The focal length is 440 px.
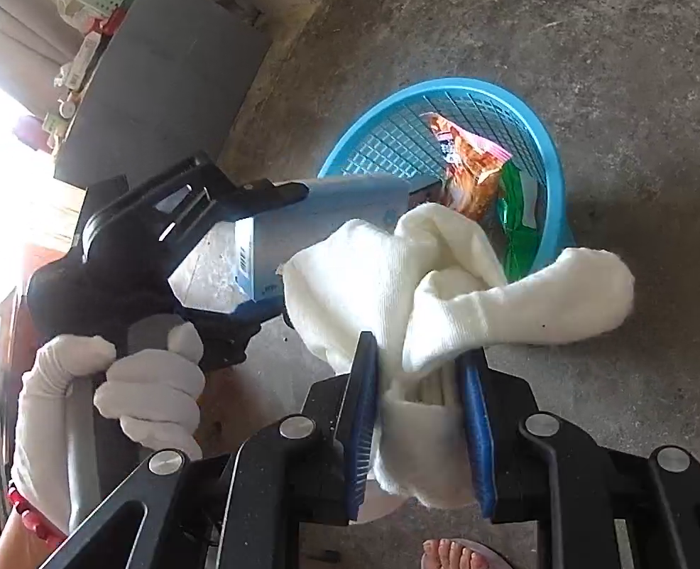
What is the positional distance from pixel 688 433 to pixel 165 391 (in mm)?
449

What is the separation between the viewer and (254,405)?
0.78 m

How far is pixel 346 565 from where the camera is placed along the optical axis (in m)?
0.58

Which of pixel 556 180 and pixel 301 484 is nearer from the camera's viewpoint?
pixel 301 484

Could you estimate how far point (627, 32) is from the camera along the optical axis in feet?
1.38

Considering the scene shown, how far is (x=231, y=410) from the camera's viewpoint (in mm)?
823

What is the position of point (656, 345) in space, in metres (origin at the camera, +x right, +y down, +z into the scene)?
(0.307, 0.071, 0.363)

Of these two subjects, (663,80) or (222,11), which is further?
(222,11)

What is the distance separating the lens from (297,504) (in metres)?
0.07

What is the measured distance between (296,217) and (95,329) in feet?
0.43

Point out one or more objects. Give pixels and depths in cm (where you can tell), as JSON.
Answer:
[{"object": "white cloth", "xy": [456, 281]}, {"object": "blue basket", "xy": [551, 175], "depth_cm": 26.4}]

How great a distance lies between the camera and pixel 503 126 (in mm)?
333

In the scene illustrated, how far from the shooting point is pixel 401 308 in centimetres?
11.3

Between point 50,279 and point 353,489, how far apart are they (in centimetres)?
18.2

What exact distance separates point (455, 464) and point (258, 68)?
1.18 metres

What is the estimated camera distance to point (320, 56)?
87.6cm

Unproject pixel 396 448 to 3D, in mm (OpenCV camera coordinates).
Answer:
(10, 40, 100)

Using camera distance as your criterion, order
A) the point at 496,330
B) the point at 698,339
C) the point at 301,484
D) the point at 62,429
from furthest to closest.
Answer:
the point at 698,339
the point at 62,429
the point at 496,330
the point at 301,484
